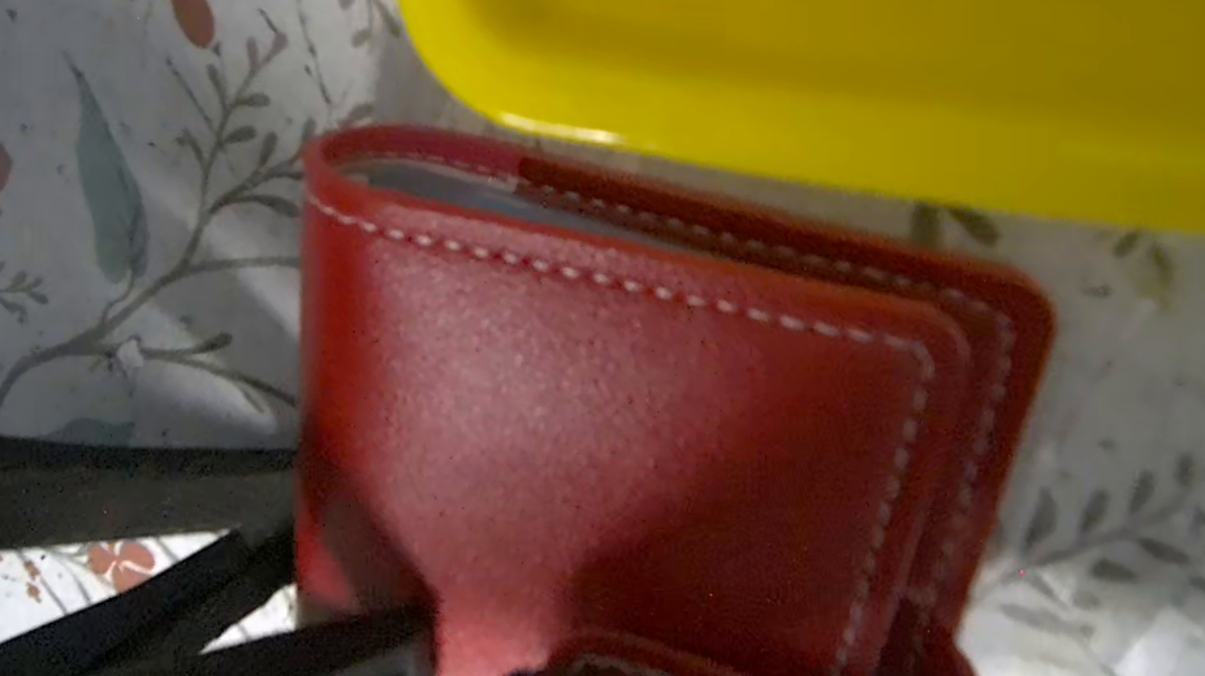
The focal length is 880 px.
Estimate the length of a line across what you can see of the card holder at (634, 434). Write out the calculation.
Actual size ~ 7.5 cm
Opposite edges: (298, 500), (972, 668)
Size in the image = sqrt((972 - 298)**2 + (668 - 500)**2) = 695 px
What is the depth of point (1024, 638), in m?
0.10
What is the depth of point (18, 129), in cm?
13.3
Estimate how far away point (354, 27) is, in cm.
10.8
